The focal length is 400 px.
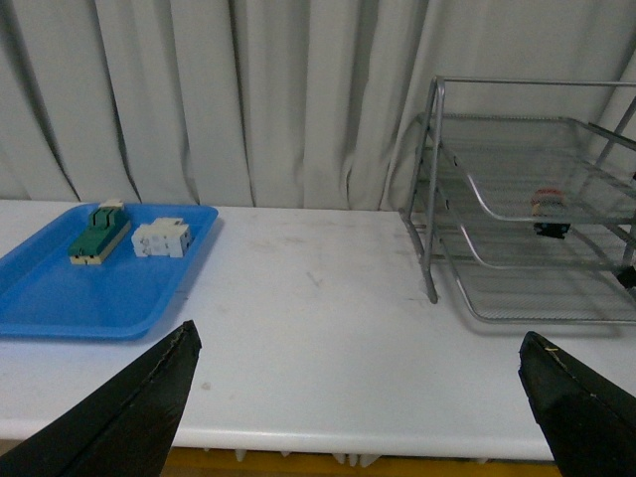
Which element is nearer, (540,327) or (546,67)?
(540,327)

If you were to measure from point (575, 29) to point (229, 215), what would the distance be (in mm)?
629

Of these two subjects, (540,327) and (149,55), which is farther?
(149,55)

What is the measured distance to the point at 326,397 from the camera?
40.0cm

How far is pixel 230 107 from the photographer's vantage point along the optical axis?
65.6cm

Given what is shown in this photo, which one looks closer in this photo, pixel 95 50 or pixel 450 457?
pixel 450 457

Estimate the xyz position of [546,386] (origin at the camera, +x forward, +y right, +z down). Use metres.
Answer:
(0.089, 0.052, 0.032)

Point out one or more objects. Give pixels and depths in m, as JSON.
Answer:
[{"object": "blue tray", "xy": [60, 299], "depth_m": 0.526}]

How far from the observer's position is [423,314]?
51.3 cm

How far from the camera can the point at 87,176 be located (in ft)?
2.443

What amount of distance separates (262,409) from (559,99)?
25.18 inches

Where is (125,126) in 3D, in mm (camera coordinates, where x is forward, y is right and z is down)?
(683, -333, -205)

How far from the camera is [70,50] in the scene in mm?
614

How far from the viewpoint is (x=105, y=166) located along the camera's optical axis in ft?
2.401

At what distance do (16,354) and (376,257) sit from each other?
0.483 metres

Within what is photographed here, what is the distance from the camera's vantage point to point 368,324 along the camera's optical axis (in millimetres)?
496

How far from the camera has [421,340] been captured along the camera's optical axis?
1.549ft

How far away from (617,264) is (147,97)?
30.82 inches
